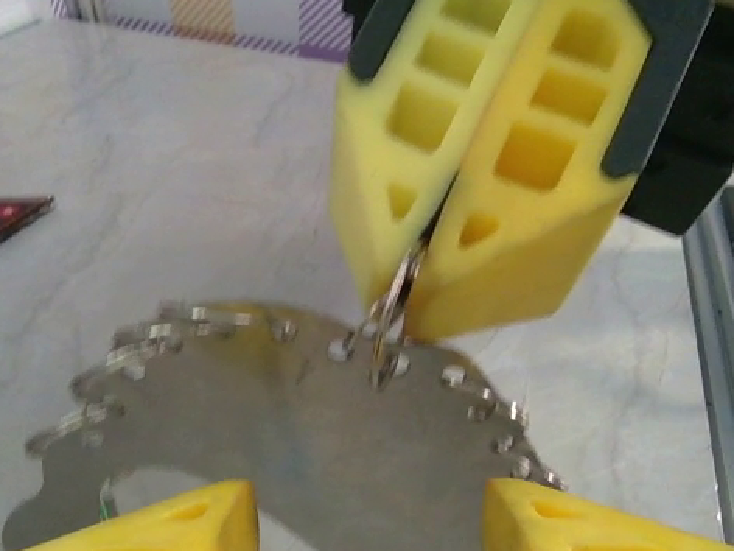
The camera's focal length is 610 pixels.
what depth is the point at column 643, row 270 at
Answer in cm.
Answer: 40.5 centimetres
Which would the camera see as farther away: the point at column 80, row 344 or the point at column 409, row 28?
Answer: the point at column 80, row 344
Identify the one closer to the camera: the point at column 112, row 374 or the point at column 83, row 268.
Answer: the point at column 112, row 374
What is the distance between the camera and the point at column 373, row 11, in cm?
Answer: 10.4 centimetres
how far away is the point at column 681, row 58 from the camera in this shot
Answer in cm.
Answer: 9.7 centimetres
